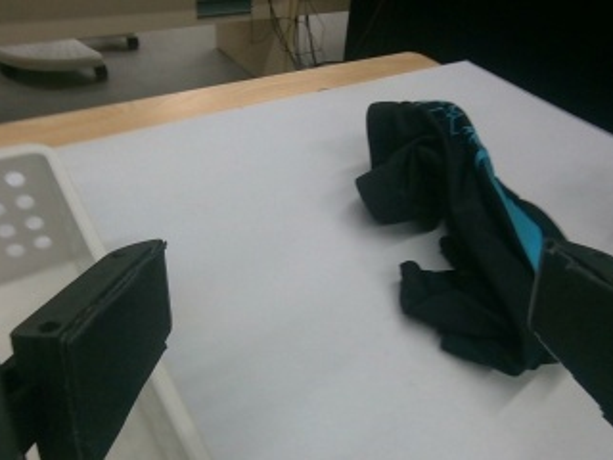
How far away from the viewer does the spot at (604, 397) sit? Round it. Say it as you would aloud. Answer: three inches
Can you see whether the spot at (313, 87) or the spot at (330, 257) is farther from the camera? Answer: the spot at (313, 87)
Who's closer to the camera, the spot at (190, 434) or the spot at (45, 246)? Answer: the spot at (190, 434)
